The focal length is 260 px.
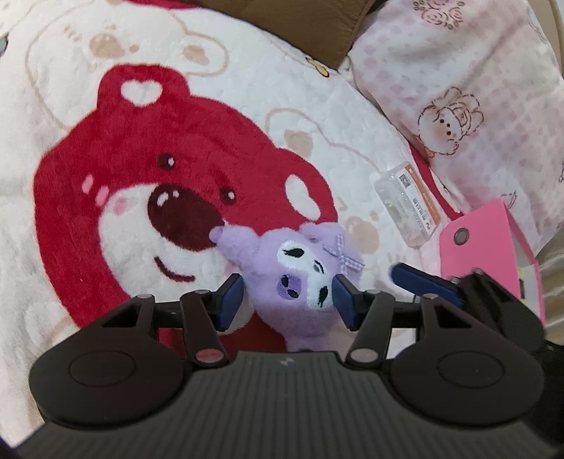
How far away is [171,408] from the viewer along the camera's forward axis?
0.042 meters

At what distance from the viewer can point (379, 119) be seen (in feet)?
1.144

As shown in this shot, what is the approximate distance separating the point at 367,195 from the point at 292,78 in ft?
0.515

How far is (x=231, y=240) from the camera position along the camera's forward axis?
164 millimetres

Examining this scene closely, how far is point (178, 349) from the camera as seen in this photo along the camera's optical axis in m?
0.123

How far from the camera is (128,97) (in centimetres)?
16.7

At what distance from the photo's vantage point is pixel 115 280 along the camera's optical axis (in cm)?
12.1

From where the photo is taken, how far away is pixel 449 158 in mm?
367

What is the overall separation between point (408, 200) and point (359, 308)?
201 millimetres

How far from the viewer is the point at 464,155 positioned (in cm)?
35.2

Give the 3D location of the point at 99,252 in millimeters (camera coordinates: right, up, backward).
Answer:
(-105, -20, -121)

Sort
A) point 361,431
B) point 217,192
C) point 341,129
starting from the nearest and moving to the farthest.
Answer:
point 361,431 < point 217,192 < point 341,129

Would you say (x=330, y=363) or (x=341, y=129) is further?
(x=341, y=129)

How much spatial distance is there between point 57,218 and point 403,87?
1.344 feet

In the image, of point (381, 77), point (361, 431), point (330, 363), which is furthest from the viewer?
point (381, 77)

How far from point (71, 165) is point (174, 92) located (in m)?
0.106

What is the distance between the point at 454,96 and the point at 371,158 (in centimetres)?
18.8

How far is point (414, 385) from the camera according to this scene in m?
0.047

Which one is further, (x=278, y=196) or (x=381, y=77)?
(x=381, y=77)

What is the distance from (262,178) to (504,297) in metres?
0.210

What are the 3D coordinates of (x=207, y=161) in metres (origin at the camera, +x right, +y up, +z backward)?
(-0.056, 0.040, -0.183)

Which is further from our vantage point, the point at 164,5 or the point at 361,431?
the point at 164,5

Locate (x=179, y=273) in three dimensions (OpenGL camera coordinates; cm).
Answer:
(-6.3, -3.3, -14.6)
